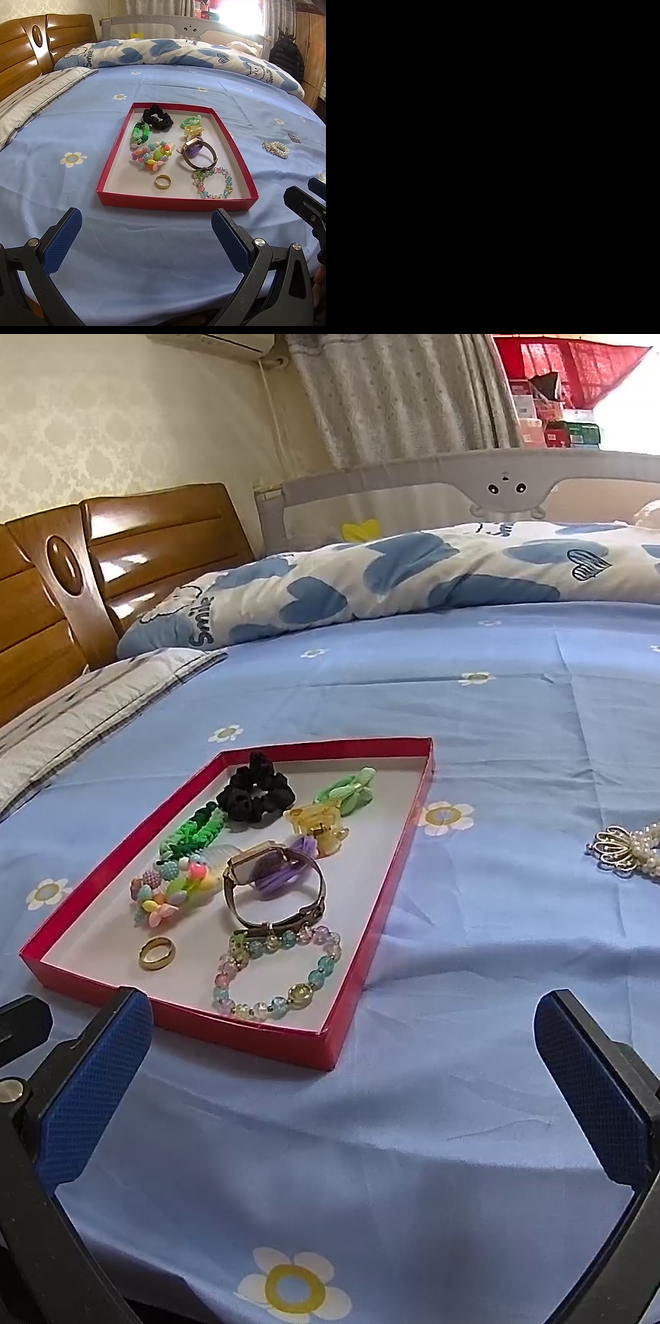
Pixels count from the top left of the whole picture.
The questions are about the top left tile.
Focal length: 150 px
What's the camera depth reading for the blue flowered bedsheet located at (x=28, y=181)?

Around 7.6 inches.

Tell me the distance from the camera to the yellow clip located at (x=192, y=131).

Around 11.6 inches.

How far off is the brown-strapped wristwatch located at (x=200, y=155) from whoever took this picture?

Around 10.8 inches.

camera-to-shallow red cardboard tray located at (x=113, y=150) minus camera-to-pixel (x=107, y=263)?

Around 3.8 inches.

Quick one: pixel (x=147, y=88) nearer the lens than pixel (x=53, y=149)? Yes or no?

No.

Along the viewing direction, how far away is the black fabric scrunchie located at (x=158, y=120)?

Around 12.6 inches.

Pixel (x=145, y=268) closer than pixel (x=128, y=176)? Yes or no?

Yes.

Pixel (x=127, y=146) further away than pixel (x=220, y=255)? Yes or no?

Yes.

